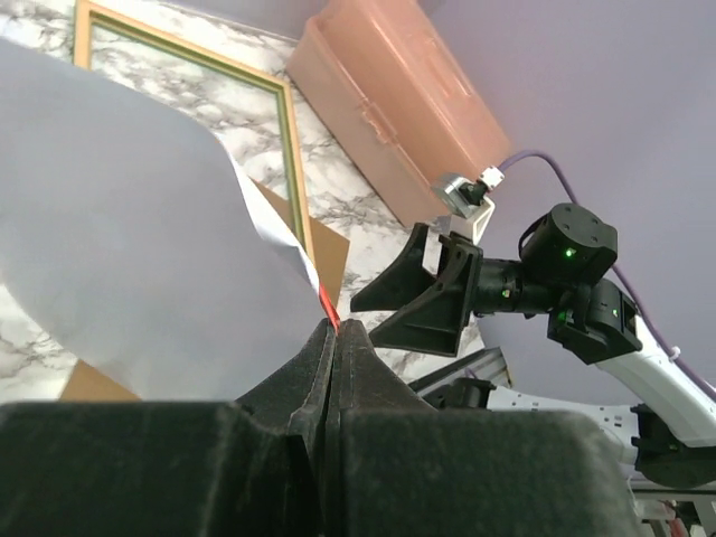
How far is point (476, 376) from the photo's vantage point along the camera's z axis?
35.79 inches

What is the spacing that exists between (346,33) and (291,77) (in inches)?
5.98

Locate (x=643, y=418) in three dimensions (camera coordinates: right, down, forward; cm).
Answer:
(35.8, 18.4, 54.8)

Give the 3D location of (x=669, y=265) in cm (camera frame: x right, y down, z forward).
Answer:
(52.6, -1.4, 73.9)

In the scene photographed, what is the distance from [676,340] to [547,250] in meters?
0.526

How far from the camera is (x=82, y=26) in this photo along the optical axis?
1.917ft

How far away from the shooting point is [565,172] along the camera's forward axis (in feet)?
2.728

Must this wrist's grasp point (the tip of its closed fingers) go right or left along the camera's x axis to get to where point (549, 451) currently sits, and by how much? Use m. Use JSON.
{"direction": "right", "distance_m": 0.020}

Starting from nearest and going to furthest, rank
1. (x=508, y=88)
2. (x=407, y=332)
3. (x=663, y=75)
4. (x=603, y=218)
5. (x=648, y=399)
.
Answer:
(x=407, y=332)
(x=648, y=399)
(x=663, y=75)
(x=603, y=218)
(x=508, y=88)

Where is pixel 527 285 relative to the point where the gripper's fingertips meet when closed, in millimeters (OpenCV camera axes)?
(175, -7, 294)

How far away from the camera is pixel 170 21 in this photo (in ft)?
2.305

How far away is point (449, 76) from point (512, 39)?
0.597 feet

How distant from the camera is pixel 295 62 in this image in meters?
0.806

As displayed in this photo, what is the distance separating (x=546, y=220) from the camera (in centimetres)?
41.0

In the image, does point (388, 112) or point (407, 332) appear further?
point (388, 112)

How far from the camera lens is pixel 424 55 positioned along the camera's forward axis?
0.768 metres

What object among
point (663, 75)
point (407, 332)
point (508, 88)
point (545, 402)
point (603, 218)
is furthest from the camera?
point (508, 88)

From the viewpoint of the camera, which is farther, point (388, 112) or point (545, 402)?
point (388, 112)

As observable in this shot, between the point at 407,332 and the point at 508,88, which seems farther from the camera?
the point at 508,88

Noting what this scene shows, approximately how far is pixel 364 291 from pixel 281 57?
0.590 metres

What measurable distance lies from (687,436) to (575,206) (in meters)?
0.310

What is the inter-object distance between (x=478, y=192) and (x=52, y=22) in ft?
1.975

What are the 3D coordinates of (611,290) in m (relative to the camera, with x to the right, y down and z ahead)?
(0.264, 0.017, 0.458)

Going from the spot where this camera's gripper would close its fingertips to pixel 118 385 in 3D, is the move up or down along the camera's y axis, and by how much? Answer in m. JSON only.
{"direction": "down", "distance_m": 0.105}

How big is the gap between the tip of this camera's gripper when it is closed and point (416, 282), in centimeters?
35.1

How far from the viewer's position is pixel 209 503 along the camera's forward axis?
0.103ft

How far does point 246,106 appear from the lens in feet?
2.441
